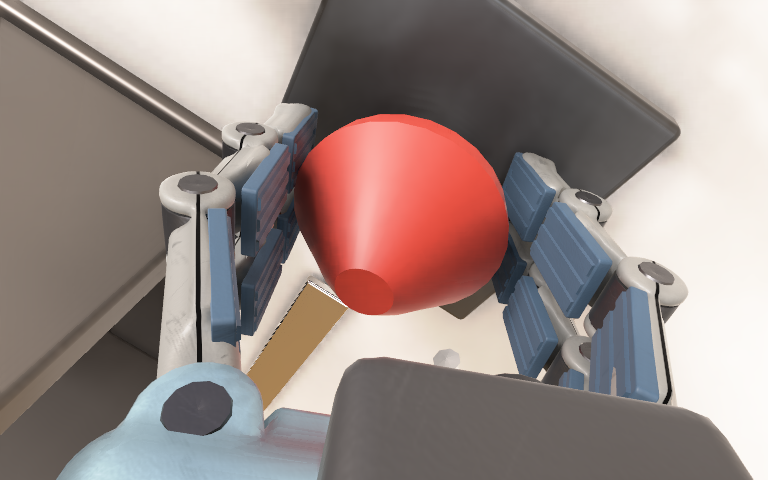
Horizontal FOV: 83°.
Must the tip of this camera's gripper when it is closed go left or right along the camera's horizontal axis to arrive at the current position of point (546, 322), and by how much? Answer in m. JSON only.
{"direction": "right", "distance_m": 0.037}

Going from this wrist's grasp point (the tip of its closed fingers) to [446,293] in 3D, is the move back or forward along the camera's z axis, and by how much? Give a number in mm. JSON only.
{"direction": "back", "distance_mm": 25}

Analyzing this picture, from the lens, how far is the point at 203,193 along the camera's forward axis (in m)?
0.089

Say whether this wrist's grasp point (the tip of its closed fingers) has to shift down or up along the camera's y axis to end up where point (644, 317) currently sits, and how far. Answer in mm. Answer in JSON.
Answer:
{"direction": "down", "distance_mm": 24}

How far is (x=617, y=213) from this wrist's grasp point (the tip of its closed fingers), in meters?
0.084

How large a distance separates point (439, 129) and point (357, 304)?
0.051 metres

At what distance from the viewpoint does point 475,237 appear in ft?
0.385

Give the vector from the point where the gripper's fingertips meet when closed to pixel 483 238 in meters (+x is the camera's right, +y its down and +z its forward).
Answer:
(0.019, 0.009, -0.030)

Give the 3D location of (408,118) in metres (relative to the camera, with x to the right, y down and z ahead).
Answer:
(0.007, -0.033, 0.118)

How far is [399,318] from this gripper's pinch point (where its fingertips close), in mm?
104

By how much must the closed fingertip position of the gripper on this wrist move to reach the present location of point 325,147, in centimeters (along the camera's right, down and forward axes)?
(-2.5, -1.7, -2.7)

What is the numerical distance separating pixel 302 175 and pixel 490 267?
6.2 centimetres

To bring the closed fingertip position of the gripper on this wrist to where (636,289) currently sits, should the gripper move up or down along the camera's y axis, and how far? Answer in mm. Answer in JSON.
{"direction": "down", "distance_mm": 20}

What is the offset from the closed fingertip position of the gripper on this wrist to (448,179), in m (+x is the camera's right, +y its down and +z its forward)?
(0.008, -0.006, -0.037)

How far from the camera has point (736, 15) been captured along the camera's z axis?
0.124 m

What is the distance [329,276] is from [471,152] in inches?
1.97

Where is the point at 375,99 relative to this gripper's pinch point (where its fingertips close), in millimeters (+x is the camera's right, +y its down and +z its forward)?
(-11, -41, 8)

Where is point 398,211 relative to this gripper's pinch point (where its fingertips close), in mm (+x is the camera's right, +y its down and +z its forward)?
(-5, 2, -40)

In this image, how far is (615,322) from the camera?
9.4cm

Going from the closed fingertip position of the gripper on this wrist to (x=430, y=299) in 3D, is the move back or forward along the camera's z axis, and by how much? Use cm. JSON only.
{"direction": "back", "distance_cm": 2.9}
